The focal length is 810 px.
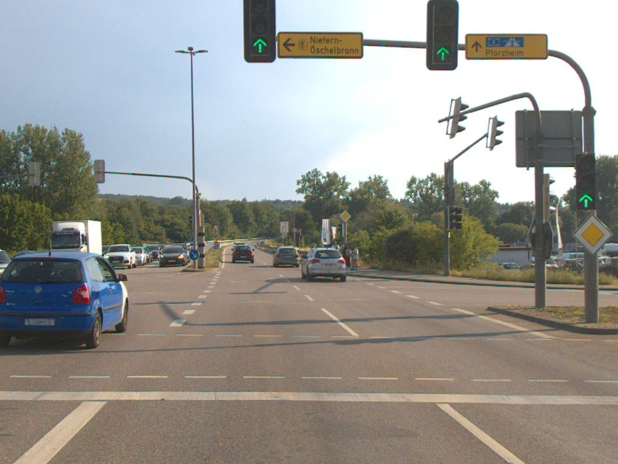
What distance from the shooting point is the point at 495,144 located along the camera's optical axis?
34.0m

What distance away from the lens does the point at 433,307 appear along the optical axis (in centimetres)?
2165

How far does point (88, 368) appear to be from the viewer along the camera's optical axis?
10.4 metres

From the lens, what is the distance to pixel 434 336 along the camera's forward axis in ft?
48.7

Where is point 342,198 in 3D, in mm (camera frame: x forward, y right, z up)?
(54676, 2255, 2145)

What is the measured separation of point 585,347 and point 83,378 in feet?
26.6

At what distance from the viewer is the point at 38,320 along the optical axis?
1173 centimetres

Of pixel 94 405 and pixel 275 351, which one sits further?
pixel 275 351

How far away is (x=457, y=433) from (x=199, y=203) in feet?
141

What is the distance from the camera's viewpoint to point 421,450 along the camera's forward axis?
613cm

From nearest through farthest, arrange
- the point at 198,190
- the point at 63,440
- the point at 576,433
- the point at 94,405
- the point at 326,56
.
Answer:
the point at 63,440
the point at 576,433
the point at 94,405
the point at 326,56
the point at 198,190

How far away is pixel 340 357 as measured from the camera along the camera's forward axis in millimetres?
11639

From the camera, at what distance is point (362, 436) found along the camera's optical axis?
6699 millimetres

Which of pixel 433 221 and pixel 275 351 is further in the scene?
pixel 433 221

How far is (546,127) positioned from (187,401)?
16.0 meters

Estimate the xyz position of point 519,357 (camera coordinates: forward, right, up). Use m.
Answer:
(12.04, 3.08, -1.75)

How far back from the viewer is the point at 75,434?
6.63m

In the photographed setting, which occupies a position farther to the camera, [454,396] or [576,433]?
[454,396]

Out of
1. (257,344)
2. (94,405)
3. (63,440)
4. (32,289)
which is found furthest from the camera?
(257,344)

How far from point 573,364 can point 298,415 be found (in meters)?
5.36

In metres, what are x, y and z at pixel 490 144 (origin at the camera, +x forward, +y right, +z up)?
(34.00, 7.45, 3.45)

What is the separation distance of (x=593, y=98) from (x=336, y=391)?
36.4ft

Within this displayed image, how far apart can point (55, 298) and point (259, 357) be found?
311cm
